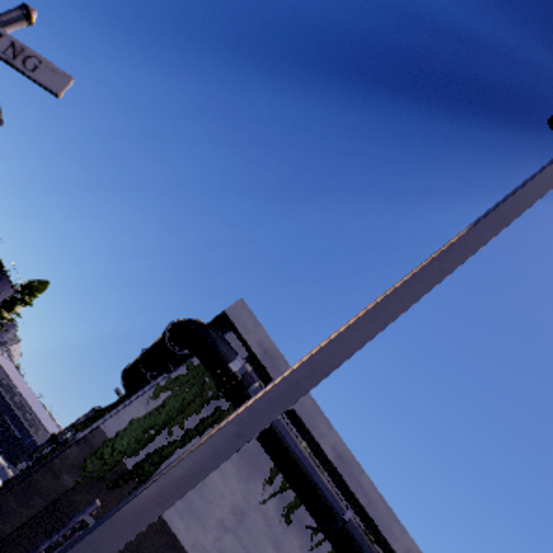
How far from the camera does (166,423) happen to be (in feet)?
56.5

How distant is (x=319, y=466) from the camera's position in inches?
758

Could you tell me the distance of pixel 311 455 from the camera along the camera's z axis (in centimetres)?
1928

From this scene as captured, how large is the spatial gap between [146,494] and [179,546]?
1536 cm

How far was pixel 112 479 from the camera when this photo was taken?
16.7 m

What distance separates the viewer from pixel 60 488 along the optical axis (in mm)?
15705

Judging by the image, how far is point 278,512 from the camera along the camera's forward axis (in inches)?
721

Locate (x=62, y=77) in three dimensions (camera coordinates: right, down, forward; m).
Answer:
(-2.00, -1.83, 5.55)

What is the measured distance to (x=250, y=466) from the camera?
1840 cm

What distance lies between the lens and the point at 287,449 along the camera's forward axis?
17.3 meters

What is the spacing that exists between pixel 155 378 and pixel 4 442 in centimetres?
4474

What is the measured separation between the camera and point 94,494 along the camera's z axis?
1644 centimetres

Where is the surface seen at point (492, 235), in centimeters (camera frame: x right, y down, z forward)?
(169, -30, 481)

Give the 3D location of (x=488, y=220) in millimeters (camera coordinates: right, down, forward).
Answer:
(1666, -424, 4834)
